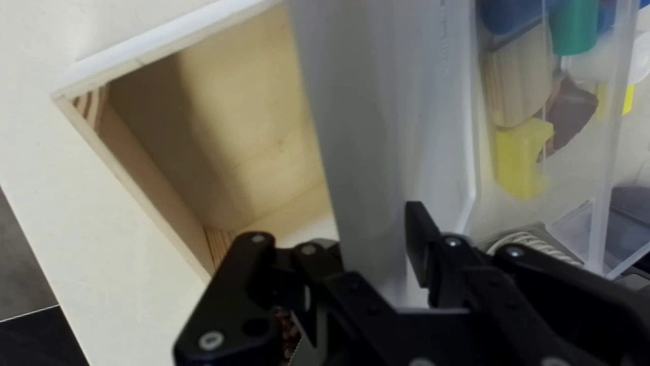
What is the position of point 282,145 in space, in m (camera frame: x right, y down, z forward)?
(-0.029, -0.025, 0.238)

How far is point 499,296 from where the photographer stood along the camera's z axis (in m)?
0.093

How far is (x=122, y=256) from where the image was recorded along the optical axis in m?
0.227

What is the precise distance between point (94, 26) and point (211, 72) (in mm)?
55

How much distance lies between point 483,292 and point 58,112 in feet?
0.662

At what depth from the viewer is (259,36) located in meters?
0.203

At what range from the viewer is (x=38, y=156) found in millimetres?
186

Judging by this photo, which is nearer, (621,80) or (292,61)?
(292,61)

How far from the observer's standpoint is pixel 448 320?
0.304ft

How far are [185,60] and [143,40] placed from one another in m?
0.021

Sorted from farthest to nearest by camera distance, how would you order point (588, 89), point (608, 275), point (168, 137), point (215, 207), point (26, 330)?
point (26, 330) > point (588, 89) > point (608, 275) > point (215, 207) > point (168, 137)

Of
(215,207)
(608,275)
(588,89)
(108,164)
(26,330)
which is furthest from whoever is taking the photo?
(26,330)

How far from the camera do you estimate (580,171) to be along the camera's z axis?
0.388 meters

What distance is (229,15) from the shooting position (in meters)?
0.180

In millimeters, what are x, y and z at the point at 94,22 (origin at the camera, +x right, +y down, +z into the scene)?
(-108, -75, 173)

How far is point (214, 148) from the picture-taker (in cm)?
22.0

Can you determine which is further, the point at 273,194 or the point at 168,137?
the point at 273,194

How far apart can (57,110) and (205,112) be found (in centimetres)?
6.9

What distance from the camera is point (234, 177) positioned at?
0.765 feet

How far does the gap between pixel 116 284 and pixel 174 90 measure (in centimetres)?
12.9

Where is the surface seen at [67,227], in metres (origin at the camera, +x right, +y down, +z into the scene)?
(-0.144, 0.024, 0.206)

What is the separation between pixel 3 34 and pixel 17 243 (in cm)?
114.2
